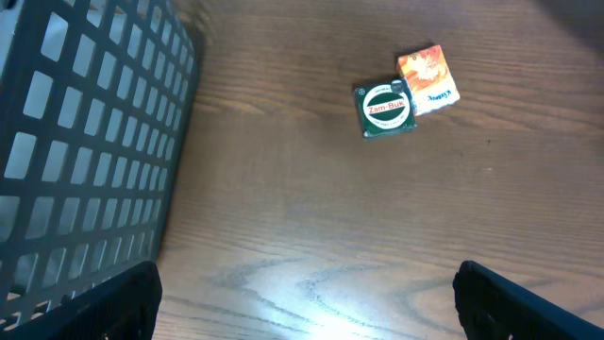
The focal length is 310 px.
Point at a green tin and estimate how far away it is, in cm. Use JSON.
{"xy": [382, 99], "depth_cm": 37.5}
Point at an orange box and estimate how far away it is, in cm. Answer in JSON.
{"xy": [422, 65], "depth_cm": 37.4}
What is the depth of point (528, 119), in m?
0.384
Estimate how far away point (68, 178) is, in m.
0.203
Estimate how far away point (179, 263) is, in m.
0.395
